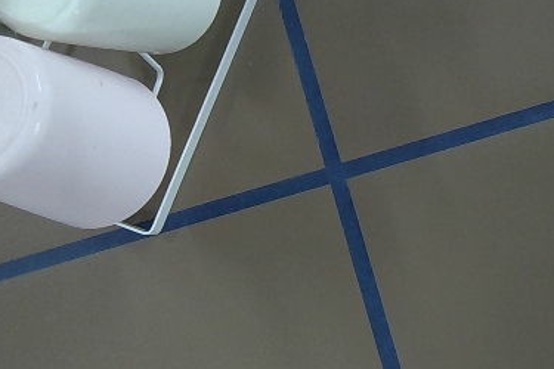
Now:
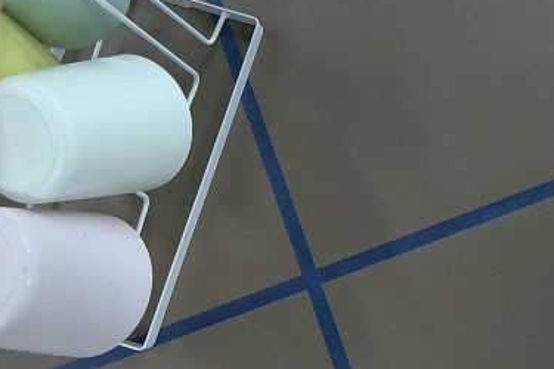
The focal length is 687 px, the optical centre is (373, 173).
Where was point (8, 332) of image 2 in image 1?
[8, 179]
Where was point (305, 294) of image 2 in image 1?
[328, 188]
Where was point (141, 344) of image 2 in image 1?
[147, 229]
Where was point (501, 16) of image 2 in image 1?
out of view
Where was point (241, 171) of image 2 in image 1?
[265, 52]
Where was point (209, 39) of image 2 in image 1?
out of view
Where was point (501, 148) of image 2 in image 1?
[551, 47]
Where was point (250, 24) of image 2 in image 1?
out of view
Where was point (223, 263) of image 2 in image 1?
[241, 149]
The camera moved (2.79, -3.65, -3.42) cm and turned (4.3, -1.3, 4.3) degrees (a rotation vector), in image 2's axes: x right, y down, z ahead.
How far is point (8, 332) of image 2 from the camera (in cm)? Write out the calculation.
Match in image 1: (8, 179)
Lens distortion: small
With the camera's turn undone = (8, 179) rotated by (-4.3, 1.3, -4.3) degrees = (29, 257)
Shift in y = 257 − 332 = -75 px
Pixels from centre = 257 − 173 = 84 px
Depth = (focal length × move down − pixels from centre × move ahead) ÷ shift = (687 × (-3.65) − 84 × (-3.42)) ÷ (-75) = (-2507.55 − (-287.28)) ÷ (-75) = -2220.27 ÷ (-75) = 29.6 cm
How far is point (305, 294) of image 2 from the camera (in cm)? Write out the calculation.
Match in image 1: (328, 188)
Lens distortion: small
With the camera's turn undone = (328, 188) rotated by (-4.3, 1.3, -4.3) degrees = (347, 242)
Shift in y = 242 − 294 = -52 px
Pixels from centre = 242 − 173 = 69 px
Depth = (focal length × move down − pixels from centre × move ahead) ÷ shift = (687 × (-3.65) − 69 × (-3.42)) ÷ (-52) = (-2507.55 − (-235.98)) ÷ (-52) = -2271.57 ÷ (-52) = 43.7 cm
